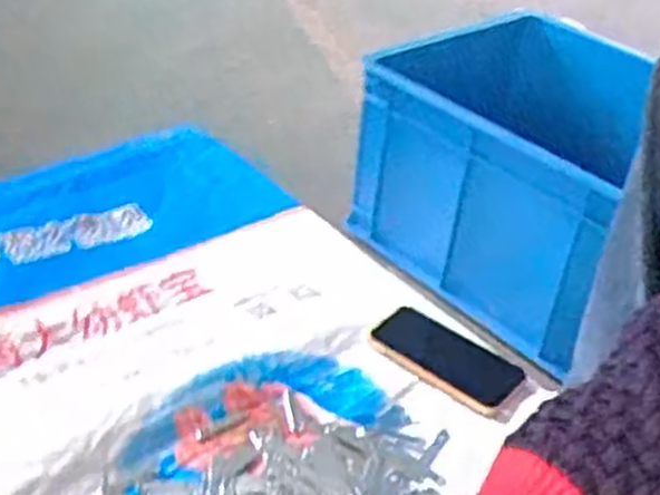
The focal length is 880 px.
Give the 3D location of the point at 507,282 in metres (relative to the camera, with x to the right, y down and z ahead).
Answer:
(0.178, 0.035, 0.892)

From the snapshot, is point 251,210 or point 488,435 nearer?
point 488,435

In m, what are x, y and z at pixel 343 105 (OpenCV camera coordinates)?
(0.020, -0.207, 1.285)

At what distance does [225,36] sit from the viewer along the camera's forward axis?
144.5cm

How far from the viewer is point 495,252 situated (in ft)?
2.967

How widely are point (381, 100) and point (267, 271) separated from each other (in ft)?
0.709

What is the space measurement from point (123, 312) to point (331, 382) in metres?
0.226

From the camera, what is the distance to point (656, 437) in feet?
0.794

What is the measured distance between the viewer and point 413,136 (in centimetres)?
90.0

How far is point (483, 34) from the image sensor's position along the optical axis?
3.308 feet

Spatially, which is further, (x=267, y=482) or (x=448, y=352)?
(x=448, y=352)

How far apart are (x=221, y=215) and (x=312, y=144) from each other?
0.254 m

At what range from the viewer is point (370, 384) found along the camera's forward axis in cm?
82.4

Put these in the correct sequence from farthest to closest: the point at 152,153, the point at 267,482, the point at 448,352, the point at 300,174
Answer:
the point at 300,174
the point at 152,153
the point at 448,352
the point at 267,482

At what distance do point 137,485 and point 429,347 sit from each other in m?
0.315

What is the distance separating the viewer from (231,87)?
1.286 m

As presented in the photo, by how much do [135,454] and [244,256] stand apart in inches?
11.60

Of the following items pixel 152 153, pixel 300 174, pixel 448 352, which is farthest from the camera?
pixel 300 174

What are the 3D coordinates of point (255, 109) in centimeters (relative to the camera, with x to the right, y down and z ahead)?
(-10.8, -20.0, 127.3)

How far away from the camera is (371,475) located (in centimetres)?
73.4

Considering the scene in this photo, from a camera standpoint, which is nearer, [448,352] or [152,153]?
[448,352]

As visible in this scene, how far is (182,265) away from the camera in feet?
3.069

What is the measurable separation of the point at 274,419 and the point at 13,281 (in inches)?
12.55
